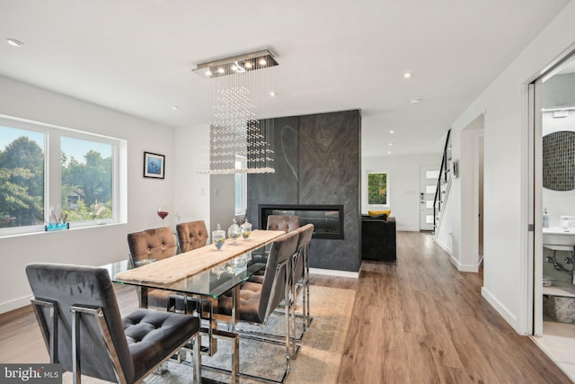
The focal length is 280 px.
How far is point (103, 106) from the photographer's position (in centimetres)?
393

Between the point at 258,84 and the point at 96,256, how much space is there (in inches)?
125

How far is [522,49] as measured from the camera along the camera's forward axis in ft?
7.90

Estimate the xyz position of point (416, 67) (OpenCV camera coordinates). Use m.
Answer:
(1.29, -1.24, 2.78)

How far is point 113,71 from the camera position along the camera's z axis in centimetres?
282

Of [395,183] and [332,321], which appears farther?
[395,183]

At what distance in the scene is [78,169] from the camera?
379cm

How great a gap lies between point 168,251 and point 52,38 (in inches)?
76.1

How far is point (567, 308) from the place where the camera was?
2.60 meters

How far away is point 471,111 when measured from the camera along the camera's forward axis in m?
3.97

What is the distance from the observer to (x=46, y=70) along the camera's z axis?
2770 millimetres

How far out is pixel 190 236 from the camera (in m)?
2.92

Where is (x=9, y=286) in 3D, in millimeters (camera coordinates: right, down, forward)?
(-2956, 1003, 2947)

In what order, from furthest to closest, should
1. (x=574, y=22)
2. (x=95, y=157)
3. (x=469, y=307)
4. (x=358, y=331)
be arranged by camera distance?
1. (x=95, y=157)
2. (x=469, y=307)
3. (x=358, y=331)
4. (x=574, y=22)

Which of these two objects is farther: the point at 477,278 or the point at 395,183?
the point at 395,183

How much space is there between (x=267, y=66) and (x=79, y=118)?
2761 mm

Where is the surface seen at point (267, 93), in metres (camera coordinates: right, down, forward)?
(-0.26, -1.24, 3.51)

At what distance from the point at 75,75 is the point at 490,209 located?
477cm

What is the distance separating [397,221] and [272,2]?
8.85 metres

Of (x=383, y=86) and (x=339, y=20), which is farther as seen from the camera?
(x=383, y=86)

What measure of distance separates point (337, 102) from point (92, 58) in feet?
9.24

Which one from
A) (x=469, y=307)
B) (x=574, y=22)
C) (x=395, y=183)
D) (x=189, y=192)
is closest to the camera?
(x=574, y=22)

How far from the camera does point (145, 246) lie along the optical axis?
238cm
